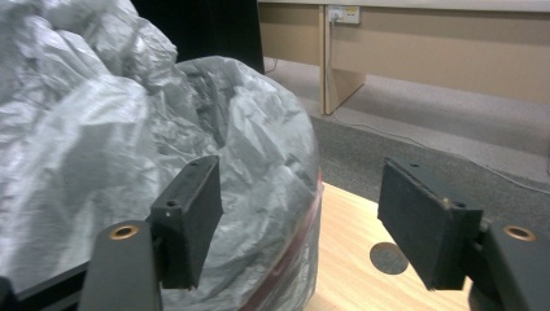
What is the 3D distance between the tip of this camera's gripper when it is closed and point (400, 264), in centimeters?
33.4

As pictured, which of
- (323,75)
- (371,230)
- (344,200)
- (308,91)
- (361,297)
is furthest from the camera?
(308,91)

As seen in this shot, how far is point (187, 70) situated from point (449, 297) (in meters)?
0.385

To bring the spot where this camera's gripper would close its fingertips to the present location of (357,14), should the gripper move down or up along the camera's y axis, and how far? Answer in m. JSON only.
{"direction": "up", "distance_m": 0.714}

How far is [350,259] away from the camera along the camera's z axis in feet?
1.260

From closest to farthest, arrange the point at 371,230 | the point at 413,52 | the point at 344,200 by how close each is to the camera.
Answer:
1. the point at 371,230
2. the point at 344,200
3. the point at 413,52

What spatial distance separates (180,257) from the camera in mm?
70

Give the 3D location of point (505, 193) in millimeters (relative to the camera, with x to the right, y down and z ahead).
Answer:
(1004, 165, 1219)

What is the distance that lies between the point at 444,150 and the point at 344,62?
72.1 centimetres

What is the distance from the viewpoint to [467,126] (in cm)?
162.7

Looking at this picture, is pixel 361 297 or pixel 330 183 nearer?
pixel 361 297

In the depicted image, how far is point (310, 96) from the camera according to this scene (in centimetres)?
209.4

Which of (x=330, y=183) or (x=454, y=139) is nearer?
(x=330, y=183)

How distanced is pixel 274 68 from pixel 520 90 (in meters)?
1.829

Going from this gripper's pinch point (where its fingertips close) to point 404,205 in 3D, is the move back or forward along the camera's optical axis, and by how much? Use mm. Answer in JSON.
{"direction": "back", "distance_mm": 27}

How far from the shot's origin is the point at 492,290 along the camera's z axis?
0.198 ft

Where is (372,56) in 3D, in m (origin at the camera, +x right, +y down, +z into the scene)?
(0.521, -0.529, 1.493)

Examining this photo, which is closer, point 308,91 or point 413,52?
point 413,52

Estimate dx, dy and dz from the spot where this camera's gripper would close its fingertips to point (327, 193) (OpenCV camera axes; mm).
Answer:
(81, 58, 371)

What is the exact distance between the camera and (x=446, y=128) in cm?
162.3

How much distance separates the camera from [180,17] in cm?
122.5

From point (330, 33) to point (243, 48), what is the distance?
501mm

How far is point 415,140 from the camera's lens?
156.5 cm

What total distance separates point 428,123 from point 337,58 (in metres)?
0.668

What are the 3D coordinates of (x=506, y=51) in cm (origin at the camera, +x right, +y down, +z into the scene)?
(94.2, -42.6, 113.8)

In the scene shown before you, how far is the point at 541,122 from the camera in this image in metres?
1.591

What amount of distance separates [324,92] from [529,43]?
3.182 feet
